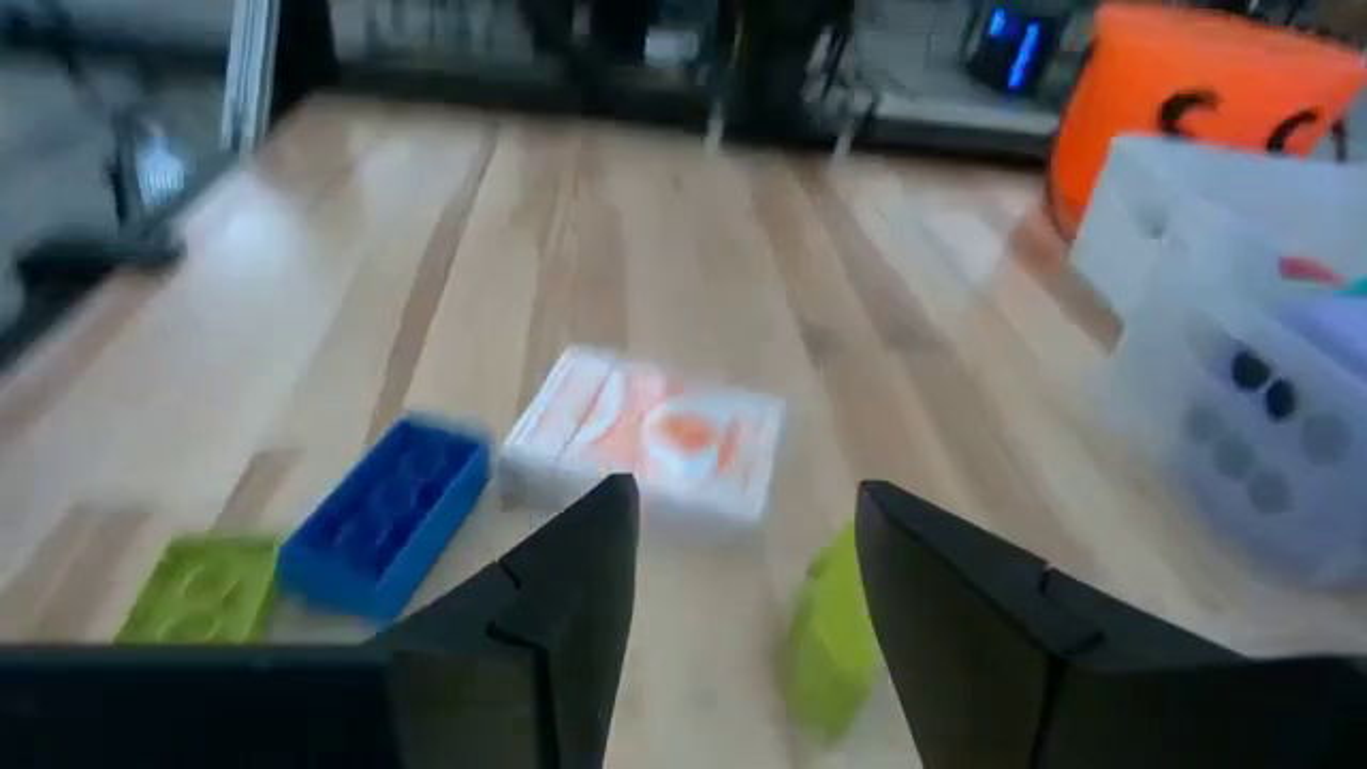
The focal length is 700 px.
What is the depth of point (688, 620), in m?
0.22
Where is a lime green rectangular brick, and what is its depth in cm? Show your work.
Position in the image: (206, 599)
Endpoints: (142, 589), (274, 589)
Apparent span = 274 - 142 = 132 px
Physical span ~ 3.3 cm
Depth = focal length * physical span / apparent span = 700 * 3.3 / 132 = 17.5 cm
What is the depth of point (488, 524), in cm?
23.5
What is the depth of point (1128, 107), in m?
0.48
